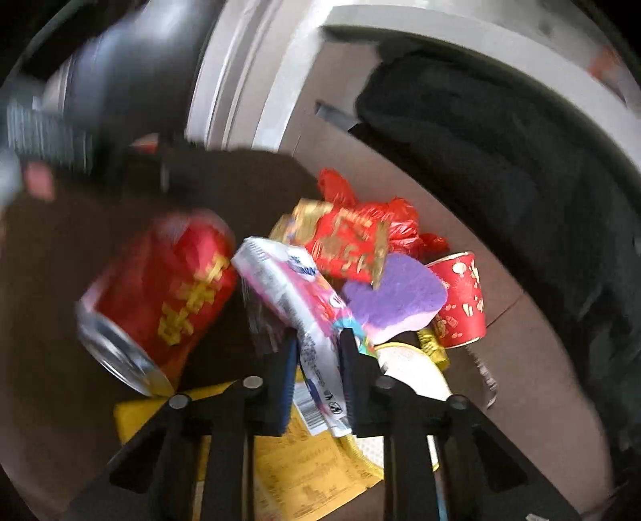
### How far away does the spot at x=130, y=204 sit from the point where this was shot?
192 millimetres or so.

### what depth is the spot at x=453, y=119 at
Roughly 201 millimetres.

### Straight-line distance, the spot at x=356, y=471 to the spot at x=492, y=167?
roughly 276 millimetres

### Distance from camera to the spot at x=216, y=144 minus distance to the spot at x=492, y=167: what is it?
By about 256 millimetres.

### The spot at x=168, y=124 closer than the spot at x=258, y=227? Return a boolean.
False

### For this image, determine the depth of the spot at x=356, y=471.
I'd say 113 millimetres.

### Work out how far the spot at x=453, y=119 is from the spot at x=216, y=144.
roughly 443 millimetres

